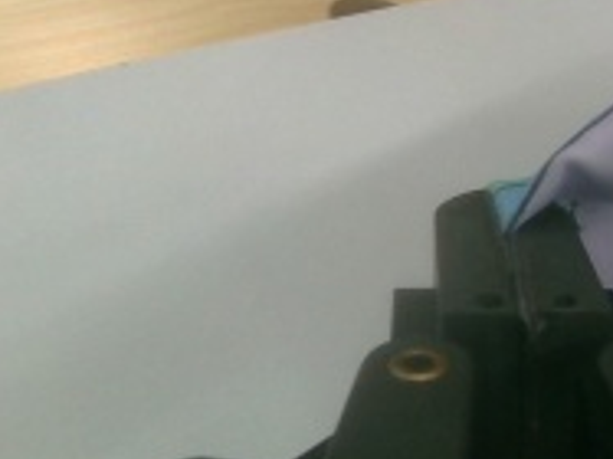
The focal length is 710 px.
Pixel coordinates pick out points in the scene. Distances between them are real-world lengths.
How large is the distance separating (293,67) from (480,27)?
11.5 centimetres

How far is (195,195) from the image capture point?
26.2 cm

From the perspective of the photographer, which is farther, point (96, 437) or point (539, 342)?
point (96, 437)

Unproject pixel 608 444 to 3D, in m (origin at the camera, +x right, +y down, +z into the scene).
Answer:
(0.028, 0.020, 0.064)

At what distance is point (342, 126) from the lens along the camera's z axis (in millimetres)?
299

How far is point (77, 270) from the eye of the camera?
235mm

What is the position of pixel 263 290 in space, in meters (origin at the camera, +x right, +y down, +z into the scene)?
(-0.013, 0.020, 0.238)

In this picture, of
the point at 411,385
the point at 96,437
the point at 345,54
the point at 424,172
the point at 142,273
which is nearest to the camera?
the point at 411,385

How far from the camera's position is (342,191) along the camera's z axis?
272 mm

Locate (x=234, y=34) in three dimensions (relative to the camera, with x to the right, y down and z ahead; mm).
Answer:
(-35, -100, 370)

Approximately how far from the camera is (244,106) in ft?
0.983

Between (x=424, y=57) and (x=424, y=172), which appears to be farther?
(x=424, y=57)

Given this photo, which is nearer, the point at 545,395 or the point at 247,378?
the point at 545,395

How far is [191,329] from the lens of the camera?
0.737 ft

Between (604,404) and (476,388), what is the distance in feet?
0.047

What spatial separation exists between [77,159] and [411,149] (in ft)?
0.416

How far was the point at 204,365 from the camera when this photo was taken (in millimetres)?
217

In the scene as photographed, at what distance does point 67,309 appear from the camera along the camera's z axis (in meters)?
0.225

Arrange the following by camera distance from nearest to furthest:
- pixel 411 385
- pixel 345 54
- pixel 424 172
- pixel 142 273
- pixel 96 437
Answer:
pixel 411 385, pixel 96 437, pixel 142 273, pixel 424 172, pixel 345 54

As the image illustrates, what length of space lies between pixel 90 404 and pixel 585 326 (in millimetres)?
162

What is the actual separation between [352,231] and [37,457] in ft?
0.395

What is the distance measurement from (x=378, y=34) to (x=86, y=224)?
177 mm

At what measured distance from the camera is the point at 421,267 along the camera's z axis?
0.252 metres
